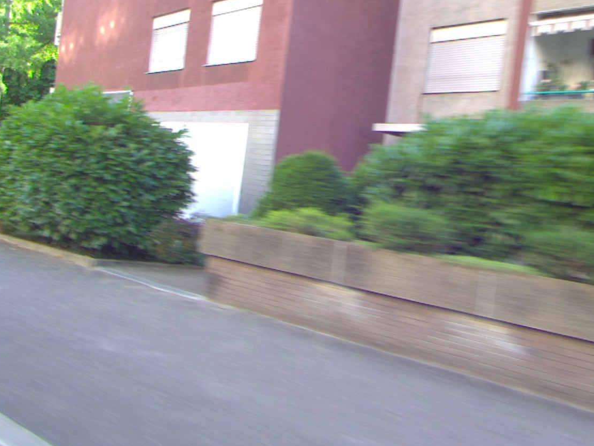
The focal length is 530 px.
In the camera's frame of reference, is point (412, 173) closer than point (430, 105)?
Yes

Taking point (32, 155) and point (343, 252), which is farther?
point (32, 155)

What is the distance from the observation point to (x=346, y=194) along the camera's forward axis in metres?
6.64

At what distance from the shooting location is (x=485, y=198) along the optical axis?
4.82 meters

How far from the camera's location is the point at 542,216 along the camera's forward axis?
168 inches

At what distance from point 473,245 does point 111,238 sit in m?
5.40

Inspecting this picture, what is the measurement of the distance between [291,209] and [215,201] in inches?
248

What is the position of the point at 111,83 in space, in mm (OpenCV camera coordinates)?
(-5636, -4124, 16945)

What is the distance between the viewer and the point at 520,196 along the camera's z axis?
4.55 meters

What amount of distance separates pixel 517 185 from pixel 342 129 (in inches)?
307

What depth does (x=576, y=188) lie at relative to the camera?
4155 mm

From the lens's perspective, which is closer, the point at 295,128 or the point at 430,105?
the point at 295,128

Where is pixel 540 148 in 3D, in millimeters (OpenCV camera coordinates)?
(2147, -634, 4411)

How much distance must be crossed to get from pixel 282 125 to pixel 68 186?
14.6 ft

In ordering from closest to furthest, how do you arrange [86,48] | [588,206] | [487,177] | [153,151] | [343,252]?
1. [588,206]
2. [487,177]
3. [343,252]
4. [153,151]
5. [86,48]

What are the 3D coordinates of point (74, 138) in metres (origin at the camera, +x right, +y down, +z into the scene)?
(-3.17, -1.17, 8.02)

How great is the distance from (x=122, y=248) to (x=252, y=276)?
132 inches

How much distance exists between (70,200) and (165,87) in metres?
7.28

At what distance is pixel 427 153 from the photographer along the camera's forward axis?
201 inches

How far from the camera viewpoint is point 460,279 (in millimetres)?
4410

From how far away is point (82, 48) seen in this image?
61.5 ft

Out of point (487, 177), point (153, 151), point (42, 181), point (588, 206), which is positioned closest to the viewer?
point (588, 206)

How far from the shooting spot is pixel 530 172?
14.4 feet
